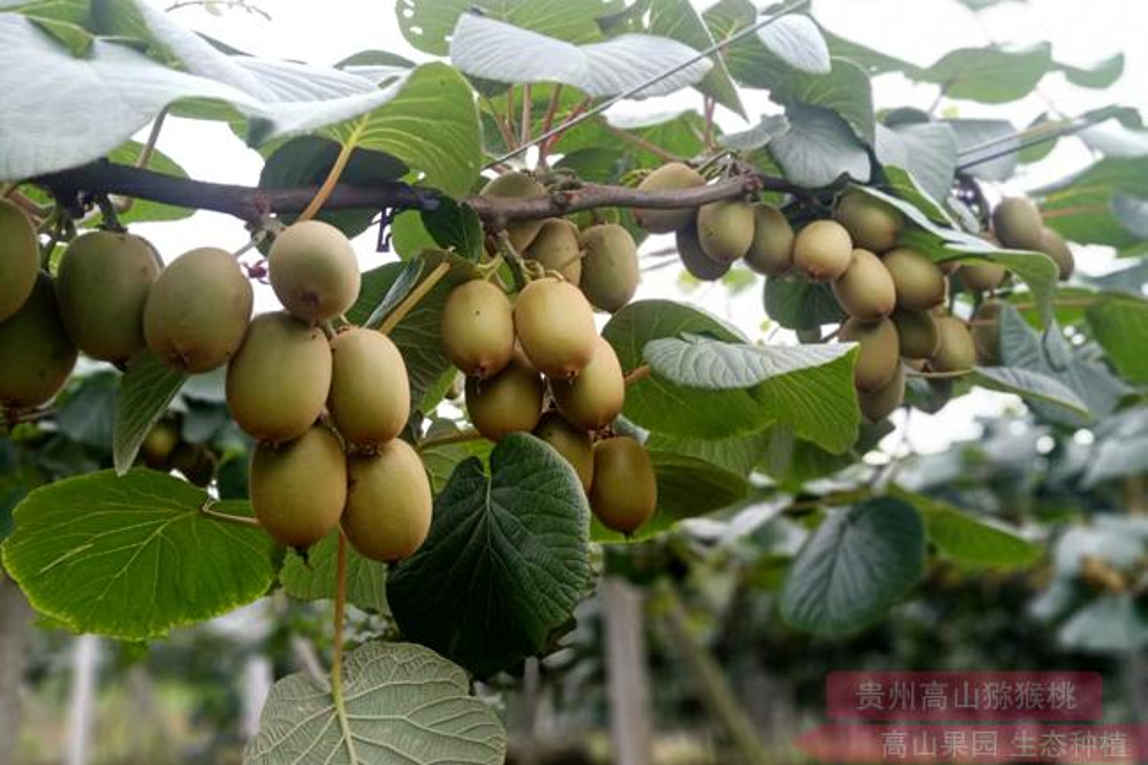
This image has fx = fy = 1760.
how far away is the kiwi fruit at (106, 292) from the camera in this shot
889 mm.
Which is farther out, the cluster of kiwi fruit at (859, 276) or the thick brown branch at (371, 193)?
The cluster of kiwi fruit.
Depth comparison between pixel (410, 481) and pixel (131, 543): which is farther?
Pixel (131, 543).
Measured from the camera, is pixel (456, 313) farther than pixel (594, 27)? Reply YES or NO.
NO.
